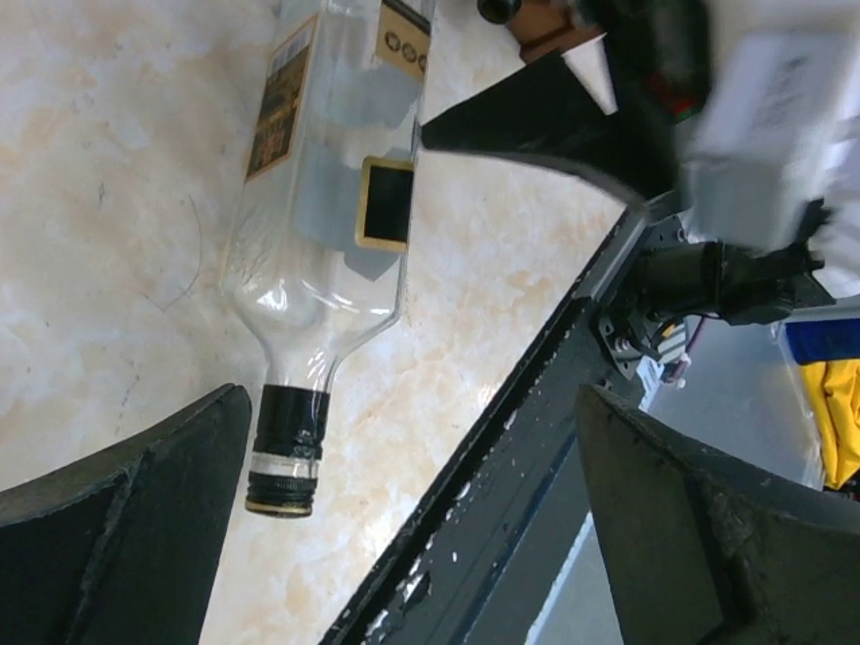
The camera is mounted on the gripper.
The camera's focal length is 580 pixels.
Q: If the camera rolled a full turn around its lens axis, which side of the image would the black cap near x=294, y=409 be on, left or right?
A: left
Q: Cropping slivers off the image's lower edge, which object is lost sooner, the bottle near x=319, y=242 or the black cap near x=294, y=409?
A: the black cap
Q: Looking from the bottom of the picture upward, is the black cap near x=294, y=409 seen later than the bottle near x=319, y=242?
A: no
